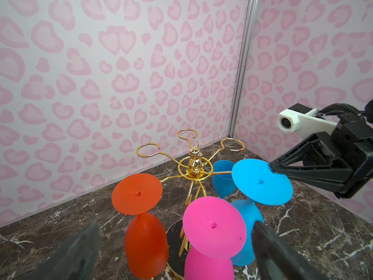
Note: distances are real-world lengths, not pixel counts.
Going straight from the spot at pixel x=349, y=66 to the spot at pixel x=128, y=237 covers 80 cm.
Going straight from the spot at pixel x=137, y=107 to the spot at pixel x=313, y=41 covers 70 cm.
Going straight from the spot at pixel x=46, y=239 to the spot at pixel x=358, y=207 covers 109 cm.
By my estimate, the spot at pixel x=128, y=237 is 27 cm from the camera.
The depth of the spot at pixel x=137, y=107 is 63 cm.
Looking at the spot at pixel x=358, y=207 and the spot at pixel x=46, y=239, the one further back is the spot at pixel x=358, y=207.
